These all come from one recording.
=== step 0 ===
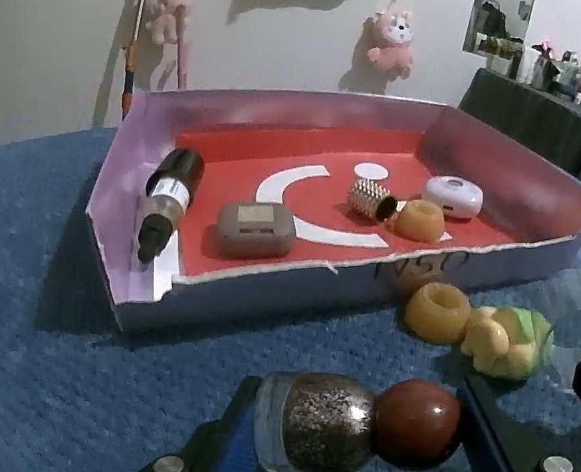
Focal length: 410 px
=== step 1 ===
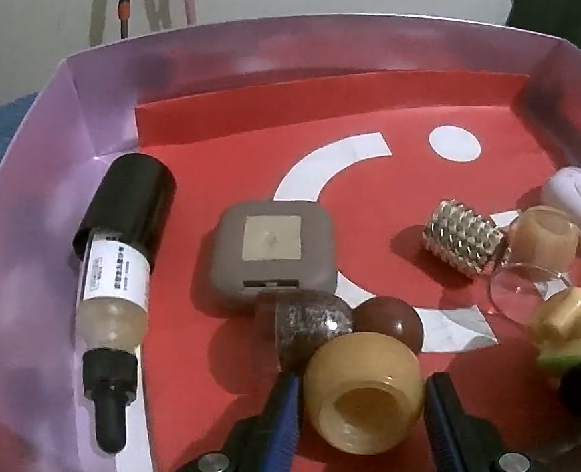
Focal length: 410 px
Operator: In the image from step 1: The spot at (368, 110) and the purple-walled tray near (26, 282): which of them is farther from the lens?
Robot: spot at (368, 110)
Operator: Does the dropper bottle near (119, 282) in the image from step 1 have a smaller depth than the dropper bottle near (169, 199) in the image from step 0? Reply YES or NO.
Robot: YES.
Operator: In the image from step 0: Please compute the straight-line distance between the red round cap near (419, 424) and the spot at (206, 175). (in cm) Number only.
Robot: 29.3
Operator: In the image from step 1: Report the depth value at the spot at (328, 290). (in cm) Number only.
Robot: 14.7
